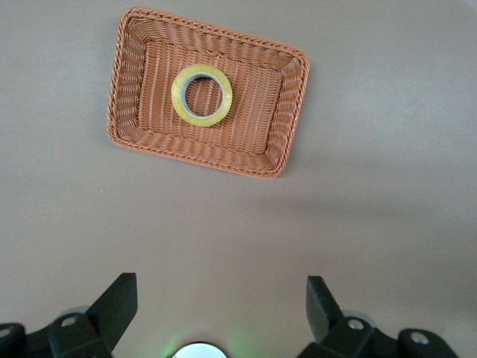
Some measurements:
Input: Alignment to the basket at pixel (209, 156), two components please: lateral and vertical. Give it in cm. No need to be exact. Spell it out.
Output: Left five centimetres, up eight centimetres
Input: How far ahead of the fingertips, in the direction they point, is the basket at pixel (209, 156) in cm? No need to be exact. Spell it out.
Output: Forty-two centimetres
